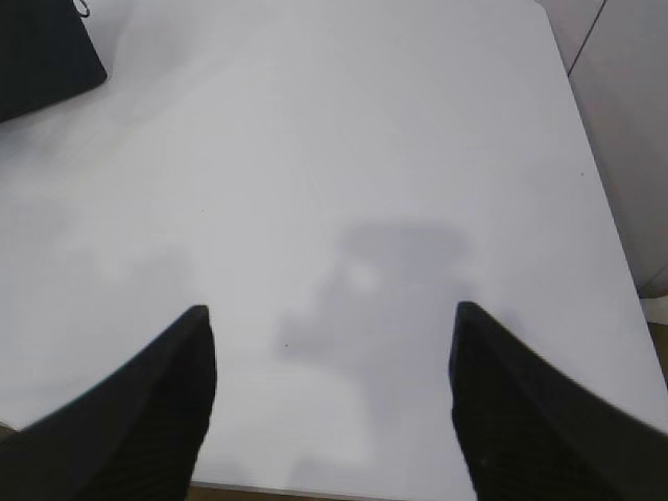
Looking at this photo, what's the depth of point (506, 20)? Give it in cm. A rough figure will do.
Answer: I'd estimate 63 centimetres.
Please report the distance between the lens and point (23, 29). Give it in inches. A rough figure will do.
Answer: Close to 17 inches.
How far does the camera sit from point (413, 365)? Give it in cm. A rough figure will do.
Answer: 37 centimetres, roughly.
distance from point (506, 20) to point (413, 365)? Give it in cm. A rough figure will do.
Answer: My estimate is 46 centimetres.
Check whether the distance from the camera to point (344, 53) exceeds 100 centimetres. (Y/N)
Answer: N
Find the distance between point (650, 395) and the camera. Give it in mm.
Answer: 364 millimetres or so.
